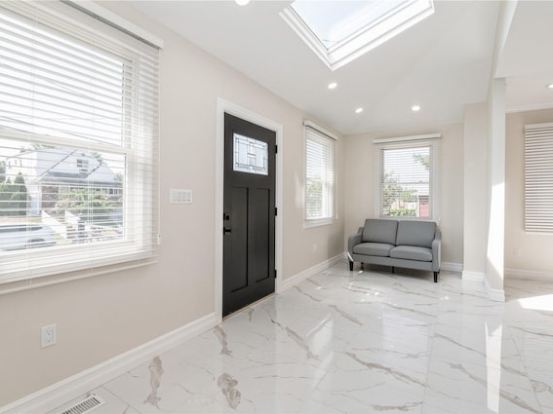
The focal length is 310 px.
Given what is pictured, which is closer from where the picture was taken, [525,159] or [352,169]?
[525,159]

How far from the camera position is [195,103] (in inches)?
110

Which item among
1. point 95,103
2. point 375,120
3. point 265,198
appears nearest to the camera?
point 95,103

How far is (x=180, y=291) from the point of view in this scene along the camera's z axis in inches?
106

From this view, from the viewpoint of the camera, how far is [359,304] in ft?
11.8

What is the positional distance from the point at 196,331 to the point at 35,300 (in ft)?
4.35

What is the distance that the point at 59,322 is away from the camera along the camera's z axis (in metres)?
1.89

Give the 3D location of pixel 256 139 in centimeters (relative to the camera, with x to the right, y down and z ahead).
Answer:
(-24, -79, 363)

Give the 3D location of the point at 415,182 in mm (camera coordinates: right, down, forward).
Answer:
(2569, -449, 5587)

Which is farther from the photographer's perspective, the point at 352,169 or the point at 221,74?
the point at 352,169

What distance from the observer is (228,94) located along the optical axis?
3167mm

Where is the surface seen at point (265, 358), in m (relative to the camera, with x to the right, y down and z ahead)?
(-0.08, 1.16, 2.36)

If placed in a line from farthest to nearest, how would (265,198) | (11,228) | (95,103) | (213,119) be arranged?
(265,198) > (213,119) > (95,103) > (11,228)

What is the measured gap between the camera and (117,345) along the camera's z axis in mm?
2188

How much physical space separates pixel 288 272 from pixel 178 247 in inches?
78.5

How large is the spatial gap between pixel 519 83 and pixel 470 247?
7.51ft

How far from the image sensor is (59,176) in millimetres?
1918

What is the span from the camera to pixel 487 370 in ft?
7.03

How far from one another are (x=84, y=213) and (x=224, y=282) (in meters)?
1.53

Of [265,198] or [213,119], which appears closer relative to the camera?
[213,119]

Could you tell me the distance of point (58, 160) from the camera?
191 centimetres

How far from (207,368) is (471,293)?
3497 mm

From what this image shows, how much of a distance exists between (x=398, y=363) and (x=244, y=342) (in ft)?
4.07
